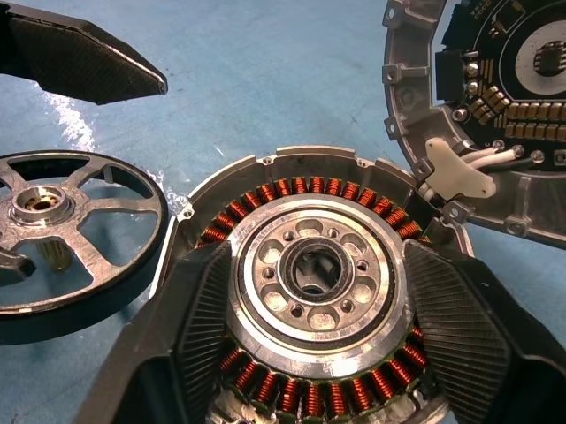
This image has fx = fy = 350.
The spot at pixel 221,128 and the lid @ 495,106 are 13.6 centimetres apart.
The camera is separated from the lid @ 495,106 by 9.6 centimetres.
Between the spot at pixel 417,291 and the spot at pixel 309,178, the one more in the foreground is the spot at pixel 417,291.
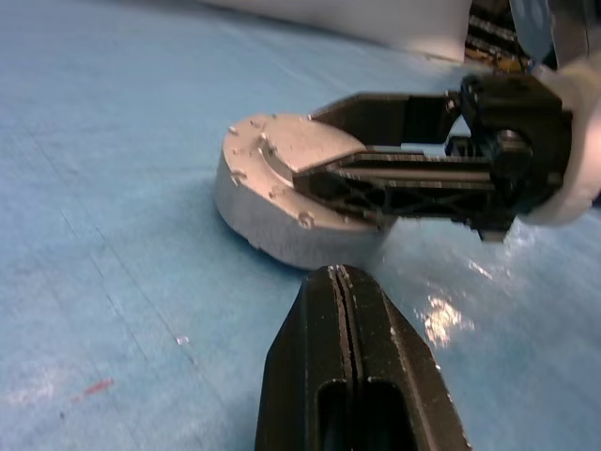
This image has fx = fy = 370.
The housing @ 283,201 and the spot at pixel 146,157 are 9.8 centimetres apart.
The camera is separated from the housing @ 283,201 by 15.4 centimetres.
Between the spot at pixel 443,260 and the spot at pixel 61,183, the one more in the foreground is the spot at pixel 61,183.
